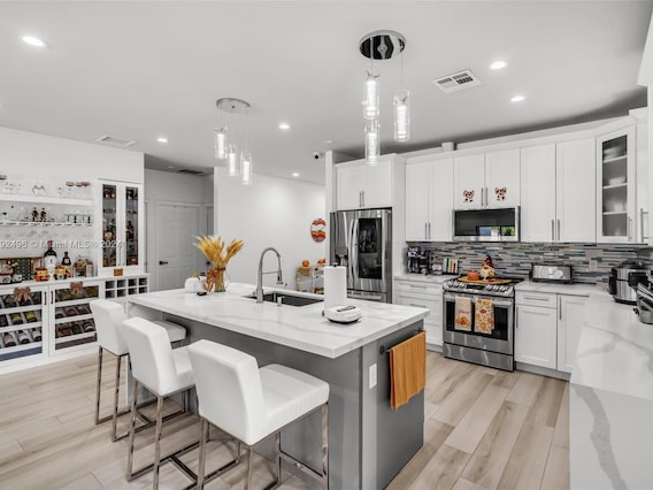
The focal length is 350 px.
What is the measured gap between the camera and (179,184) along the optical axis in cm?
708

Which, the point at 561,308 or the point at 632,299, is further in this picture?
the point at 561,308

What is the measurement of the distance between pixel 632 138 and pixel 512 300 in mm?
1770

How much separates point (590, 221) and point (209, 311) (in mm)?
3575

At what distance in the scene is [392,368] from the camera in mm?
1932

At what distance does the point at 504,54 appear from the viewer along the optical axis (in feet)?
7.70

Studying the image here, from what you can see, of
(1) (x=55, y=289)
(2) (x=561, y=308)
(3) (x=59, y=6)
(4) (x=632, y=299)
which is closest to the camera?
(3) (x=59, y=6)

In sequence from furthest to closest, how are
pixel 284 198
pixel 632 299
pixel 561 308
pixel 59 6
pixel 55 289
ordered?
1. pixel 284 198
2. pixel 55 289
3. pixel 561 308
4. pixel 632 299
5. pixel 59 6

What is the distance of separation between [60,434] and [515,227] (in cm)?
445

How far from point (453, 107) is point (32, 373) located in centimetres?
509

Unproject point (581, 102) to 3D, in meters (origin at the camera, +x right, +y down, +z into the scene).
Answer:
(2.35, -1.31, 3.14)

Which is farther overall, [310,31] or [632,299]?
[632,299]

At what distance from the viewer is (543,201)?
366 cm

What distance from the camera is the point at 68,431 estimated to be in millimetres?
2678

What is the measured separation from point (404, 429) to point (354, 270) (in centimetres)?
266

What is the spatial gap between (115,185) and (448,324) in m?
4.70

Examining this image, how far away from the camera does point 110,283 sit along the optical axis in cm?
477

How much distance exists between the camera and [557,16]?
75.9 inches

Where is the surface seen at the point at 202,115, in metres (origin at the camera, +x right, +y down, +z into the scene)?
(-1.27, -1.33, 3.70)

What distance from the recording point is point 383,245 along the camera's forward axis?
448 centimetres

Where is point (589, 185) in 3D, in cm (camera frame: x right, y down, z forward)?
(259, -58, 336)

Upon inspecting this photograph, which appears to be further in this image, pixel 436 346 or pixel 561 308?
pixel 436 346

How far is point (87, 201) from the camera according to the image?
15.2 ft
